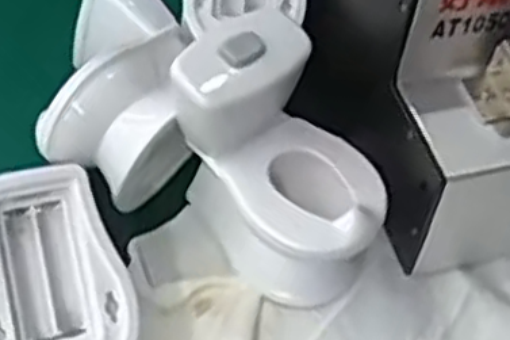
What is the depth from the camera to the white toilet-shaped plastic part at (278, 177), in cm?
41.1
